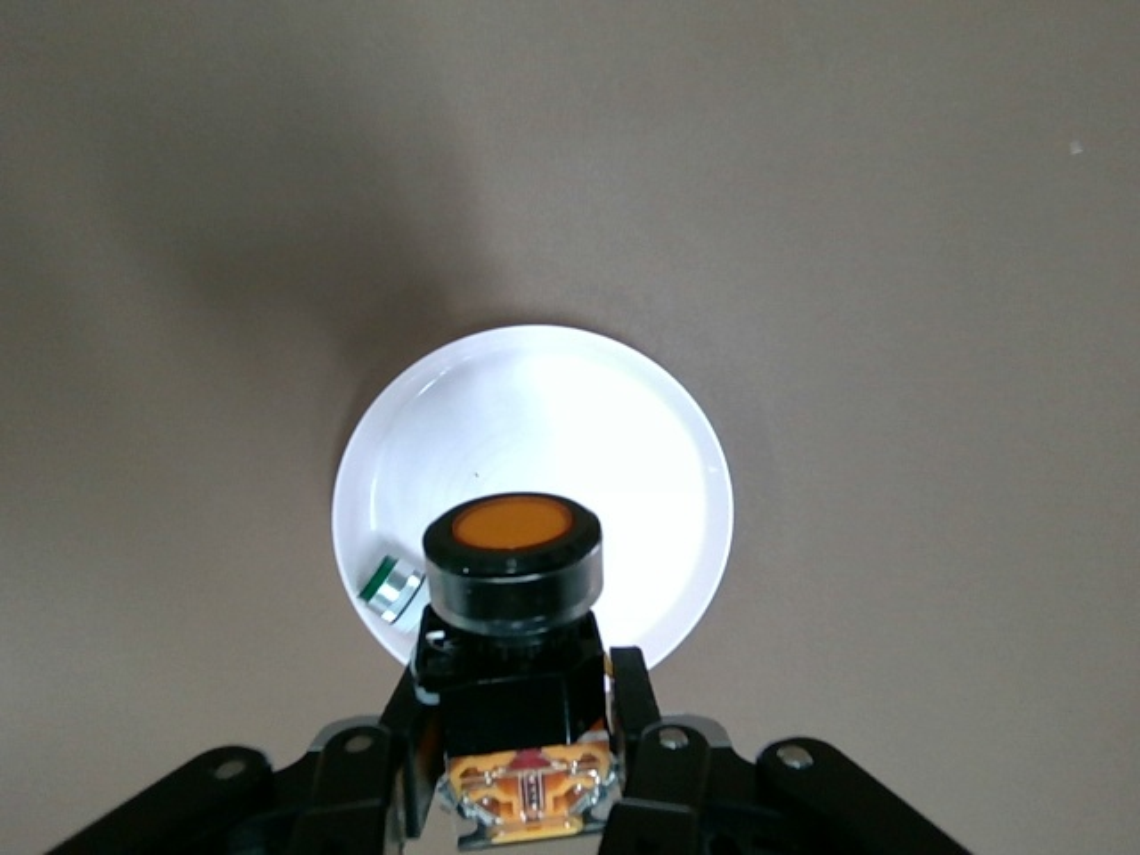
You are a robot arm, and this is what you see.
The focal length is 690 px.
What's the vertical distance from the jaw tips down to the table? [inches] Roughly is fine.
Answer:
7 inches
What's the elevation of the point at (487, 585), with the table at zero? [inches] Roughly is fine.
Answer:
8 inches
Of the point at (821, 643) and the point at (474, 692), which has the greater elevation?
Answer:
The point at (474, 692)
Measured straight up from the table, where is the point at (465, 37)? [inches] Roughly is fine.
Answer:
0 inches
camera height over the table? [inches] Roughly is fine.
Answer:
13 inches
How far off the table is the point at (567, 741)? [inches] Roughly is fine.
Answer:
8 inches
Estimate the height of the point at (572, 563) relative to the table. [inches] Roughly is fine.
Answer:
8 inches
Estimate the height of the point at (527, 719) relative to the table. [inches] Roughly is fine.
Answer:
8 inches
